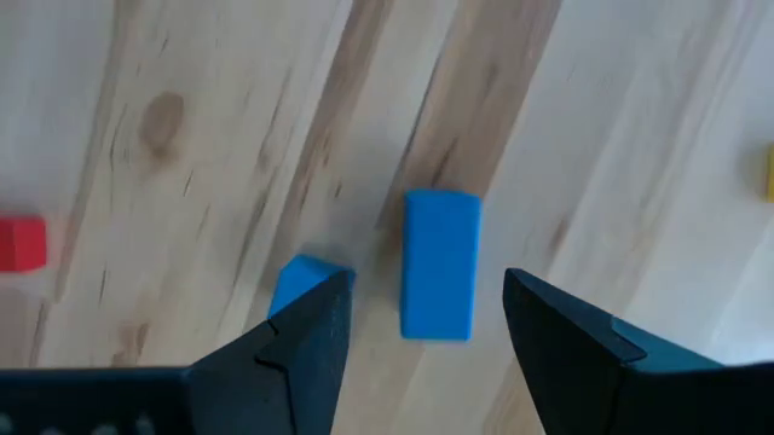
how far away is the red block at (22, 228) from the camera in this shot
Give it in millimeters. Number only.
178

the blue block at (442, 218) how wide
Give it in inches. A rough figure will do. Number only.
1

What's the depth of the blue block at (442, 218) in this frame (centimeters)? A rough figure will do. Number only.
16

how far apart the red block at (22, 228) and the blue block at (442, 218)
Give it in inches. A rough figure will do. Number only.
8

